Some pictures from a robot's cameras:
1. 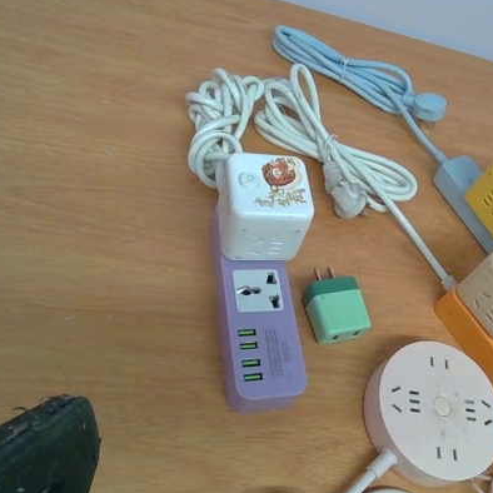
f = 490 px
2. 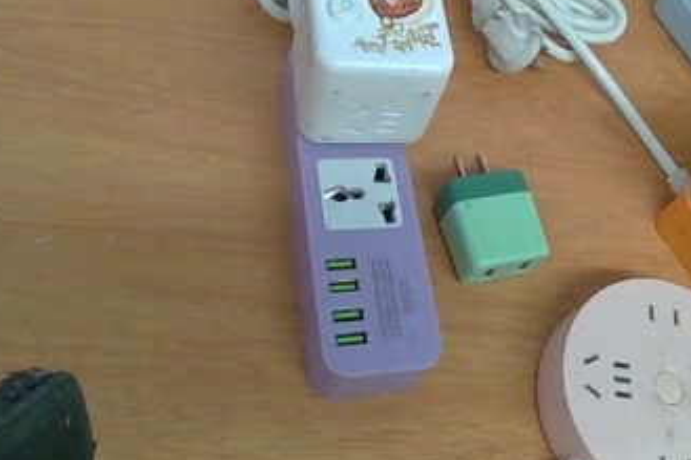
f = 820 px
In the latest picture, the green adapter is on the right.
